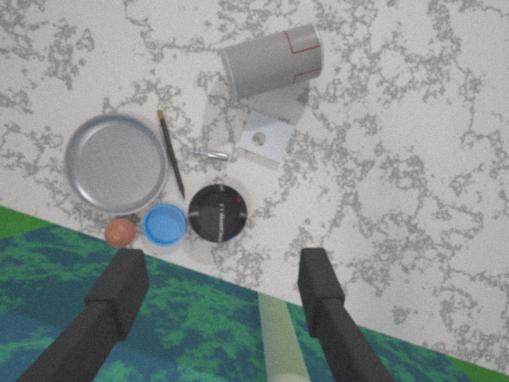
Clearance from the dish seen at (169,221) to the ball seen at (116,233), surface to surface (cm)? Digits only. 1.0
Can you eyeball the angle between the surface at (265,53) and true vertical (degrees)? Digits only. 88
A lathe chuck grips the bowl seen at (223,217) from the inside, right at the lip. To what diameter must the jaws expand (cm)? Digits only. 7.9
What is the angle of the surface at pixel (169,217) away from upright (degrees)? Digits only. 90
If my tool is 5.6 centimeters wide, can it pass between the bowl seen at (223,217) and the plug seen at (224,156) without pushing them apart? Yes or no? No
